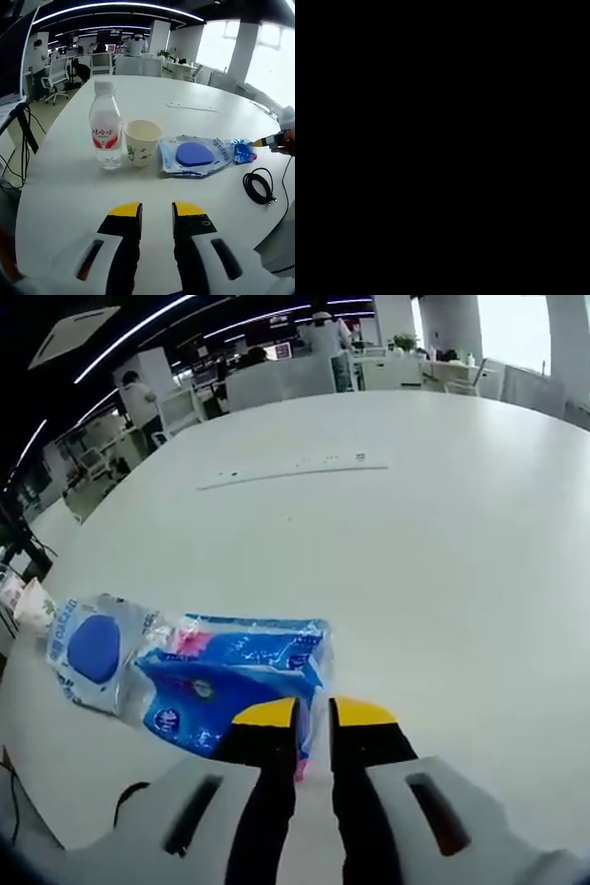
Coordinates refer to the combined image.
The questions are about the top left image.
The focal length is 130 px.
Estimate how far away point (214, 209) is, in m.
0.22
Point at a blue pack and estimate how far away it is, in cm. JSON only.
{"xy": [242, 149], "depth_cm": 36.3}
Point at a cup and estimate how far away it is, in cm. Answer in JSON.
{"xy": [143, 142], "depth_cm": 22.3}
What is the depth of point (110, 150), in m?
0.22
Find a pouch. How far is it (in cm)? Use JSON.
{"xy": [193, 155], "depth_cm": 31.6}
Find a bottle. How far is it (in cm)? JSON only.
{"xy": [105, 126], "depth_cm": 18.5}
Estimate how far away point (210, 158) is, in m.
0.32
